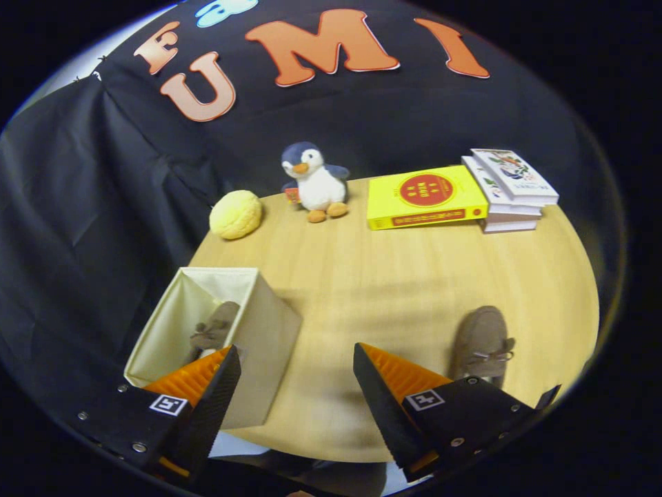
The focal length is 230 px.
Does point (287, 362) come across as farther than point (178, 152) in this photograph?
No

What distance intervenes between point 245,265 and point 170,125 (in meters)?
0.77

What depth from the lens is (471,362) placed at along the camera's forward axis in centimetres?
21.3

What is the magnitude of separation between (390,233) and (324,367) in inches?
13.20

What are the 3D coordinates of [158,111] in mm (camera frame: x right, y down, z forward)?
(-649, -660, 539)

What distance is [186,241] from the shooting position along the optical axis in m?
0.91

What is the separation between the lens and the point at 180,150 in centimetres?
73.2

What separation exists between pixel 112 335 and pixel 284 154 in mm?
965

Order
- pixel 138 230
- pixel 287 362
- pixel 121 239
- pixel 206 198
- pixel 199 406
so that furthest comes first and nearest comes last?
1. pixel 206 198
2. pixel 138 230
3. pixel 121 239
4. pixel 287 362
5. pixel 199 406

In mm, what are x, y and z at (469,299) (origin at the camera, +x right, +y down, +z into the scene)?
(246, 95, 331)

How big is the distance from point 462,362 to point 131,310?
1.05m

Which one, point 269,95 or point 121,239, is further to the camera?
point 121,239

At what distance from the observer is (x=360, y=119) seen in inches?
22.15

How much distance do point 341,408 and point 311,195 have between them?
1.684 ft

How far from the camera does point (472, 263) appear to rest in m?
0.38

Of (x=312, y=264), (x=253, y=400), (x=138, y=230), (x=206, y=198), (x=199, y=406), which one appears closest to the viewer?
(x=199, y=406)

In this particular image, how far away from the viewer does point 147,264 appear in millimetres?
727

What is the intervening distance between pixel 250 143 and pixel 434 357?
2.862ft

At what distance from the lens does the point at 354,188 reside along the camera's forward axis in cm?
64.4

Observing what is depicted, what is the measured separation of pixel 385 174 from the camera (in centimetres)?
70.9

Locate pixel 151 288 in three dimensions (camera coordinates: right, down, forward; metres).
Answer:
(-0.757, 0.190, 0.728)

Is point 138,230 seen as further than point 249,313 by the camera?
Yes

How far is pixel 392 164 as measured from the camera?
67.2cm
